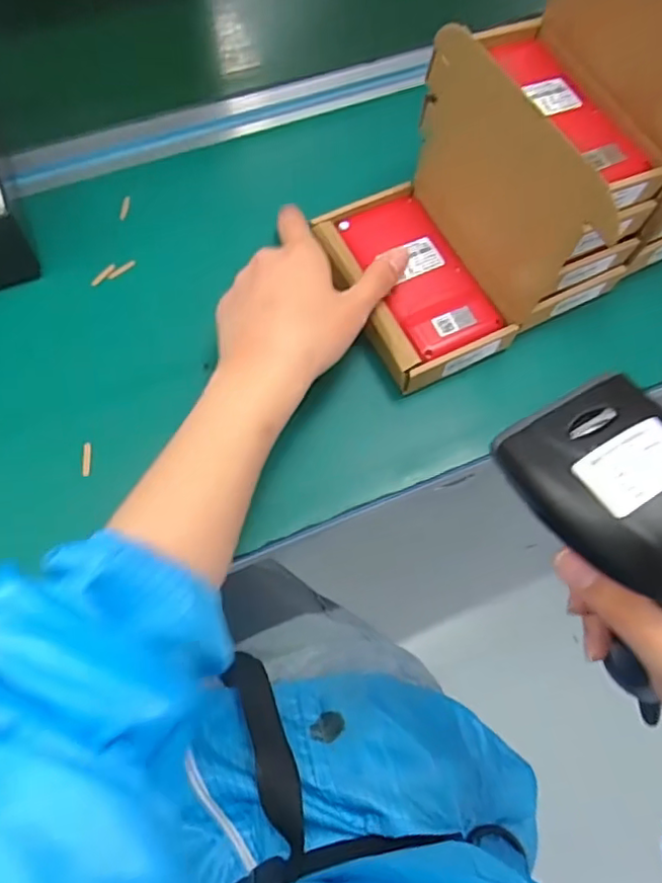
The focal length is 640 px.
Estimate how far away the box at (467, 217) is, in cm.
36.4
